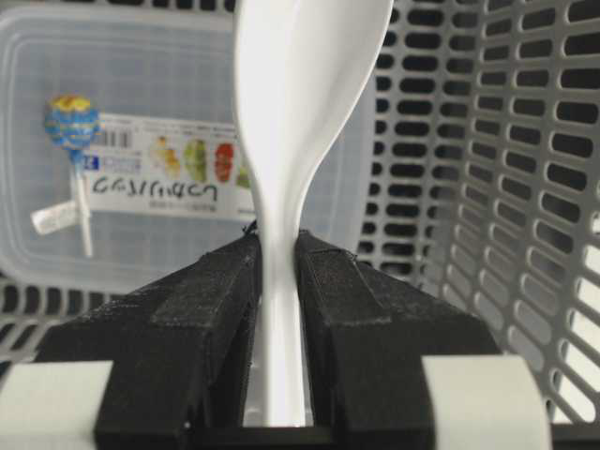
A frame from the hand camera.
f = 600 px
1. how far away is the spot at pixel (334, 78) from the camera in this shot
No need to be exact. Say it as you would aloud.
one hundred seventy-three millimetres
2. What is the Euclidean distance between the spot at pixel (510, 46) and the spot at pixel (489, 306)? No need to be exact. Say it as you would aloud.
one hundred fifty-six millimetres
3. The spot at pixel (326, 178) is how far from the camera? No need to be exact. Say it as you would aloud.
three hundred thirty-three millimetres
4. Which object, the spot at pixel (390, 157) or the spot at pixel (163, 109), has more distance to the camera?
the spot at pixel (390, 157)
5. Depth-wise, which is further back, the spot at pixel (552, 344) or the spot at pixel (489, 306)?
the spot at pixel (489, 306)
